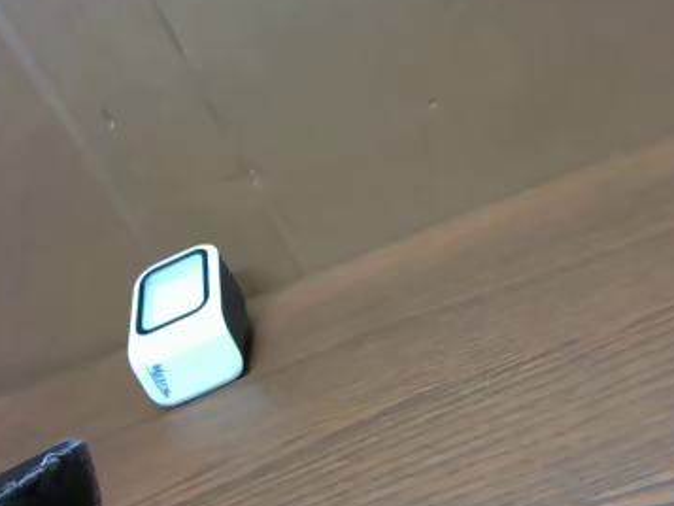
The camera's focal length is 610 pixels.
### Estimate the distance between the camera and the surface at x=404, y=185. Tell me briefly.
Around 624 mm.

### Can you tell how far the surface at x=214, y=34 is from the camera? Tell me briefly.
575 mm, roughly.

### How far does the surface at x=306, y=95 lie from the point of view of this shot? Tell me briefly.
About 593 mm from the camera.

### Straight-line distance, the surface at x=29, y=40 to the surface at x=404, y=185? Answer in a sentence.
I'd say 379 mm.

